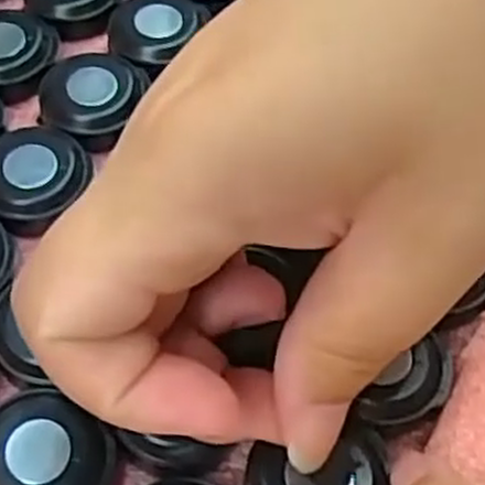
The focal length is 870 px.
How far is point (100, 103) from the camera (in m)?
0.24
